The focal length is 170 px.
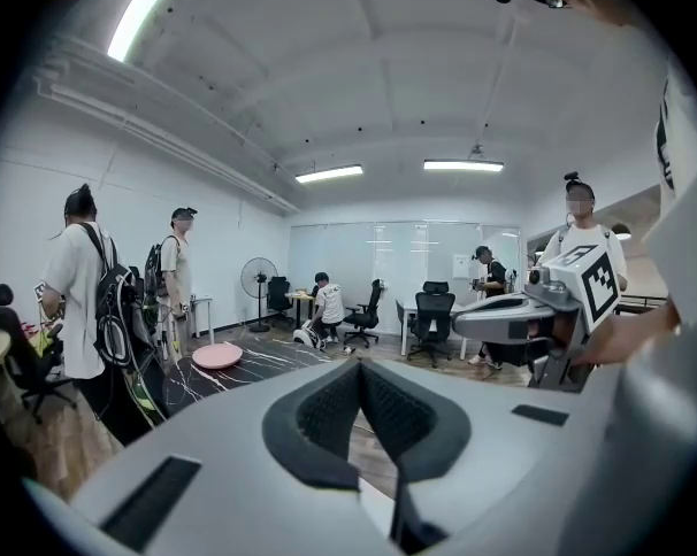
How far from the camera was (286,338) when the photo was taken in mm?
2874

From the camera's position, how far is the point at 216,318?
105.38 inches

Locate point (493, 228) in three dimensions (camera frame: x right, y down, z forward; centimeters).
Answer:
(296.0, -102.0, 281.0)

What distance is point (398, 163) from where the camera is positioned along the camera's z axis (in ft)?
10.20

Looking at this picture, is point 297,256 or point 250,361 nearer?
point 250,361

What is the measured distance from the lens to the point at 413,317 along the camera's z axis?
2.47m

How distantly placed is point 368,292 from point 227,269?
9.122 feet

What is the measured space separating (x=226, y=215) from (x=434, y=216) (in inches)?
159.52

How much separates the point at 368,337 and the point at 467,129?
4089 millimetres

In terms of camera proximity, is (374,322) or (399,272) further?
(399,272)

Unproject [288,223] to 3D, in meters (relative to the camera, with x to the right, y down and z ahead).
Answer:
(-1.557, -1.399, 4.230)

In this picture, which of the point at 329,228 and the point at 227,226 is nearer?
the point at 227,226

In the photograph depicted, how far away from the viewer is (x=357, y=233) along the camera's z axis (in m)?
3.67

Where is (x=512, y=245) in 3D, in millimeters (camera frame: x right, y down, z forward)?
(3336, -663, 2679)

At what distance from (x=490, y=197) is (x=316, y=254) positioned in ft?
13.27

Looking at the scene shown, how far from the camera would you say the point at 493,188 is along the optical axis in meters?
2.75

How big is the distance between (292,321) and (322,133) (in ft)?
12.74

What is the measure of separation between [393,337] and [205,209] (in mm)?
4087

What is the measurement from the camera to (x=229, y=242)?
9.450 feet

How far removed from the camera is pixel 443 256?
123.71 inches

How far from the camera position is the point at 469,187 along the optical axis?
9.615 feet
